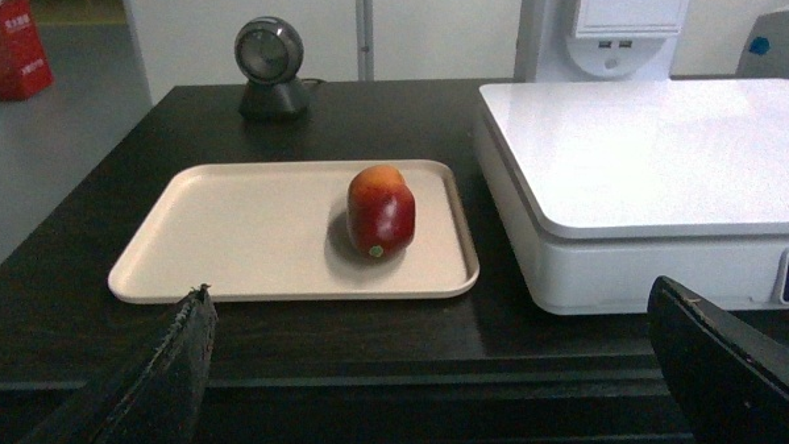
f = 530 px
How deep is the beige tray relative to the fingertips, in the gripper's pointing direction in centimetres? Leave out the unit.
Answer:
34
If you want to line up with the beige tray, is it a left or a right move?
Answer:
left
